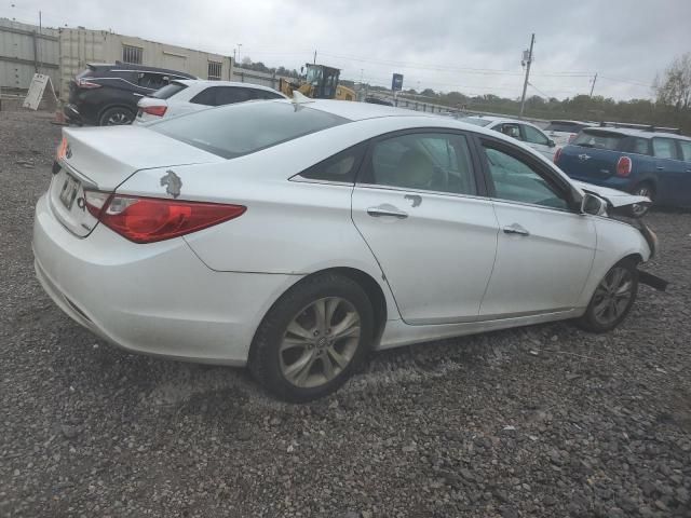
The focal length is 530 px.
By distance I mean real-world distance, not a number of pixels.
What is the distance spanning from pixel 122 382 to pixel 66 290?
0.63 meters

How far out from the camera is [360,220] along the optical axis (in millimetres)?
2619

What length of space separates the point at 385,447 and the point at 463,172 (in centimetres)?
165

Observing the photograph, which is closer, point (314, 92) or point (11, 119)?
point (11, 119)

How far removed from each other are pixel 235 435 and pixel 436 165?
1833mm

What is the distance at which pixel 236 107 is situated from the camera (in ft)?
11.4

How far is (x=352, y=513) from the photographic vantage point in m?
2.14

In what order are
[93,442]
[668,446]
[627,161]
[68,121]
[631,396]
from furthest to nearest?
[68,121]
[627,161]
[631,396]
[668,446]
[93,442]

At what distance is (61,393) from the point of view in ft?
8.64

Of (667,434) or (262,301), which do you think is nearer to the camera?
(262,301)

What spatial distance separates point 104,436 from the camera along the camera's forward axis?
2.39 m

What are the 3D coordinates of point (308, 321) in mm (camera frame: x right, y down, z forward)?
(-184, 307, 2629)

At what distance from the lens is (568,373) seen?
349cm

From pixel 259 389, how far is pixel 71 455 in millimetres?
917

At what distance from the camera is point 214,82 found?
991 centimetres

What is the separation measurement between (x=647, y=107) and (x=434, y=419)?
45199 millimetres

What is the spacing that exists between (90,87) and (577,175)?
9.90 meters

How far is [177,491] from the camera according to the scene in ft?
7.04

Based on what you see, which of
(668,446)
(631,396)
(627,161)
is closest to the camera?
(668,446)

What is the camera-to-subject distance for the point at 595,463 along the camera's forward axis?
2.59 meters

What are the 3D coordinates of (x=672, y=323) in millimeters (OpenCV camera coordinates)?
(2801, 551, 4566)

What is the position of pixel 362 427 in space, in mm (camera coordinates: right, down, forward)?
(84, 847, 2670)

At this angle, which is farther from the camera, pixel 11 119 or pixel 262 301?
pixel 11 119
